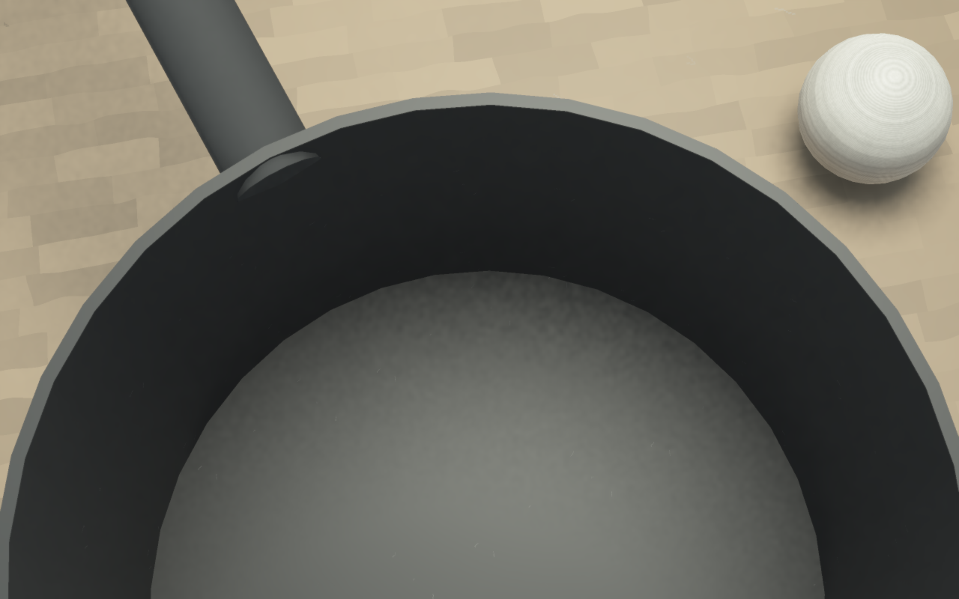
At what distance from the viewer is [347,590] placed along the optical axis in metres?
0.386

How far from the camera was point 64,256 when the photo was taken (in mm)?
419

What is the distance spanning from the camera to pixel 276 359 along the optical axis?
1.329ft

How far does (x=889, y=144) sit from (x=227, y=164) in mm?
191

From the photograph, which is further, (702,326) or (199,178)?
(199,178)

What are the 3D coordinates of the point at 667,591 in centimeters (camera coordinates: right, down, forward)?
(5.2, 8.2, 38.5)

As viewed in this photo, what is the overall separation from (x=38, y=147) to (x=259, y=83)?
0.490ft

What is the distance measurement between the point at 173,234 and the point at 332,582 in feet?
0.420

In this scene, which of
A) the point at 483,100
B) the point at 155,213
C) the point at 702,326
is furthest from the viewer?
the point at 155,213

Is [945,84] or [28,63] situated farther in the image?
[28,63]

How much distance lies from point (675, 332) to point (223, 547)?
0.144 m

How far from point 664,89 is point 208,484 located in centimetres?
18.4

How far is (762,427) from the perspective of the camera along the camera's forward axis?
1.308 feet

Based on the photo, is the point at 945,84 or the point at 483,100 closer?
the point at 483,100

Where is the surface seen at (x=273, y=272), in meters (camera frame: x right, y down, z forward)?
(-0.054, -0.007, 0.360)

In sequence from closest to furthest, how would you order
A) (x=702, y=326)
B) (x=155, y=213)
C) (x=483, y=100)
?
(x=483, y=100) → (x=702, y=326) → (x=155, y=213)

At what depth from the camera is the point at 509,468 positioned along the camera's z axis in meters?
0.396

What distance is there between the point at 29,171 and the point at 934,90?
27.0cm

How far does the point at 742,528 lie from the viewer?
39.0 cm

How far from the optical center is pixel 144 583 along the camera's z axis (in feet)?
1.247

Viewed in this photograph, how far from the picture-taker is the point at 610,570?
38.7 cm

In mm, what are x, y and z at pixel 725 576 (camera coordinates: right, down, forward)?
(69, 78, 387)

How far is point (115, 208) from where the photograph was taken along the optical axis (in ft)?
1.389
